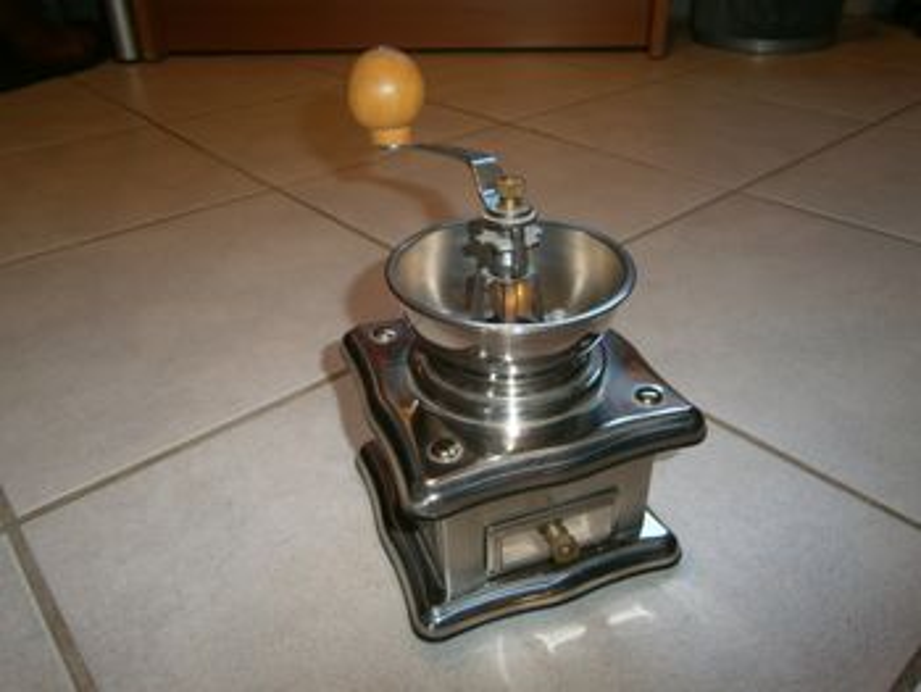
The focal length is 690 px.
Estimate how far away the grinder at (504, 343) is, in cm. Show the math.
Edges: (385, 45), (569, 600)
Physical size ≈ 24.5 cm
Apparent size = √((569 − 385)² + (600 − 45)²) = 585 px
Depth = focal length × physical size / apparent size = 690 × 24.5 / 585 = 28.9 cm
